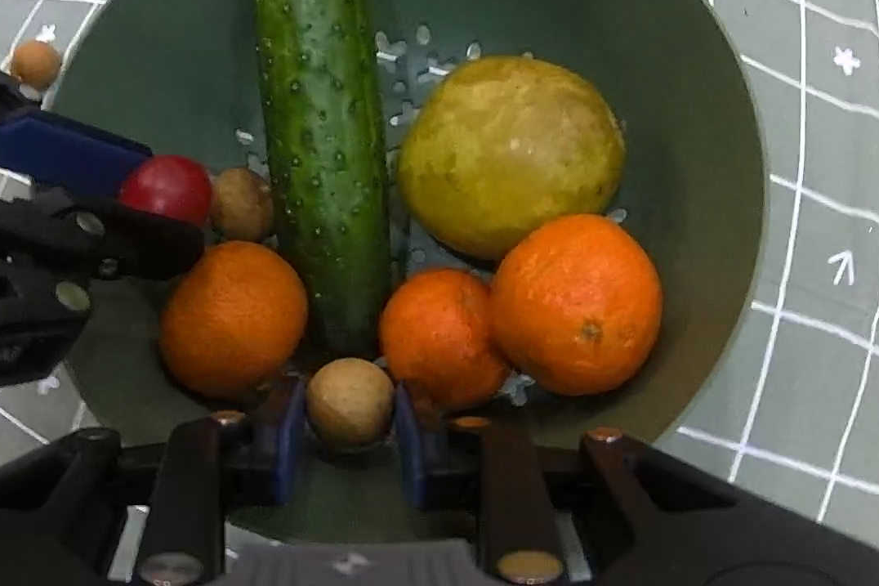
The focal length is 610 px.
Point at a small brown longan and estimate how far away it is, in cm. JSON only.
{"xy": [350, 401], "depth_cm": 13.2}
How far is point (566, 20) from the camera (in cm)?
18.2
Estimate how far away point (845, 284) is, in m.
0.18
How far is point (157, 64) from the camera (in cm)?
19.4
